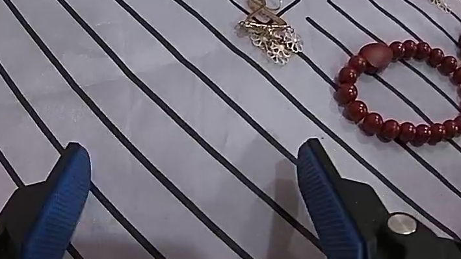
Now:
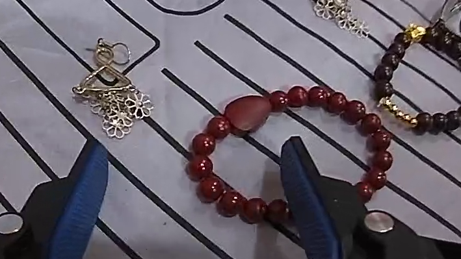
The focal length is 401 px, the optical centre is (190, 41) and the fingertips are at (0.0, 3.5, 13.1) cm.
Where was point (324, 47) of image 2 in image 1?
[421, 15]
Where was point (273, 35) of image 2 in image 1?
[384, 2]
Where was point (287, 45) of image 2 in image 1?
[395, 10]
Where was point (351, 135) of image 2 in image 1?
[446, 84]
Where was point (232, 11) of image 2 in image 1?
out of view
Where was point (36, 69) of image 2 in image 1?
[196, 7]
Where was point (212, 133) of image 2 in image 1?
[355, 67]
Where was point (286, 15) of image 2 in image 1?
out of view
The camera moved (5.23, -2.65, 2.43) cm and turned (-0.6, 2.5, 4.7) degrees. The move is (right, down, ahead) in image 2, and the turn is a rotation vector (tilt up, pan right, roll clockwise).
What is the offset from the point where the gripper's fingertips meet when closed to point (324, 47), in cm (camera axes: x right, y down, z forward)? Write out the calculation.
In image 1: (421, 15)
Lens distortion: too large to triangulate
Depth ≈ 15.9 cm
Right of the camera ≈ 5.5 cm
Down from the camera ≈ 0.2 cm
From the fingertips = (right, down, depth) − fingertips = (5.5, 0.2, 15.9) − (0.0, 3.5, 13.1) = (5.5, -3.3, 2.8) cm
Would the fingertips close on that exact spot? no
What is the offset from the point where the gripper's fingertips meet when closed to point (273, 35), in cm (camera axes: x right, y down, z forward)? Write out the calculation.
In image 1: (384, 2)
Lens distortion: too large to triangulate
Depth ≈ 16.1 cm
Right of the camera = (x − centre x) × depth / focal length = (273 − 190) × 16.1 / 401 = 3.3 cm
Down from the camera = (y − centre y) × depth / focal length = (35 − 41) × 16.1 / 401 = -0.2 cm
From the fingertips = (right, down, depth) − fingertips = (3.3, -0.2, 16.1) − (0.0, 3.5, 13.1) = (3.3, -3.7, 3.0) cm
Would the fingertips close on that exact spot? no
